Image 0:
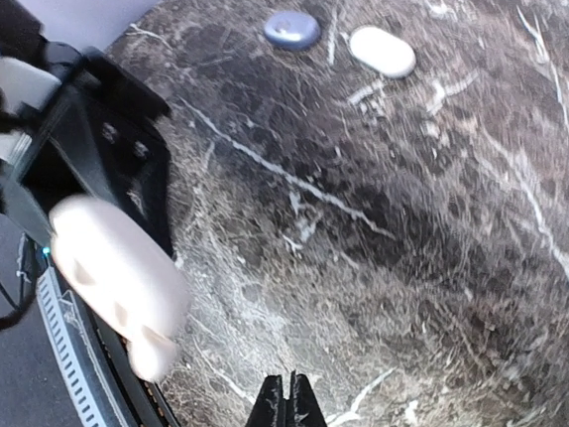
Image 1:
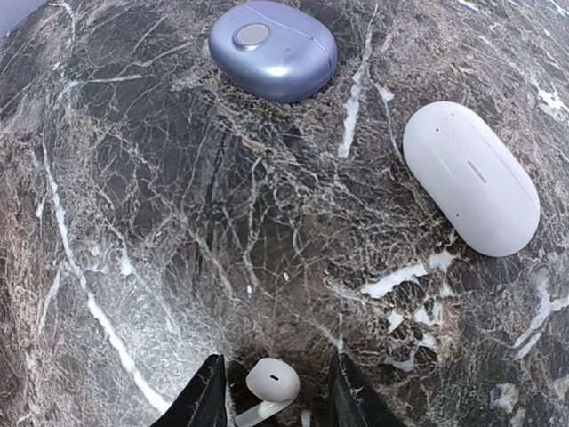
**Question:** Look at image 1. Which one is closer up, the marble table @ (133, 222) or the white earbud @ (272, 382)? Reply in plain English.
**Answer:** Depth-wise, of the marble table @ (133, 222) and the white earbud @ (272, 382), the nearer is the white earbud.

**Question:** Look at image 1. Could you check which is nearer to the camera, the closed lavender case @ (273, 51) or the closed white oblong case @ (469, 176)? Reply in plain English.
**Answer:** Of the closed lavender case @ (273, 51) and the closed white oblong case @ (469, 176), nearest the camera position is the closed white oblong case.

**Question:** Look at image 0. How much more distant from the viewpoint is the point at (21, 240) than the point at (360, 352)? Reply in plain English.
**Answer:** The depth of the point at (21, 240) exceeds that of the point at (360, 352) by 167 millimetres.

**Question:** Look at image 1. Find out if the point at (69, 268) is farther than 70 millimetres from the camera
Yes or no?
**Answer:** Yes

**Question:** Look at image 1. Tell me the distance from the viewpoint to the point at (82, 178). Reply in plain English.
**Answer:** Relative to the camera, the point at (82, 178) sits at a depth of 135 millimetres.

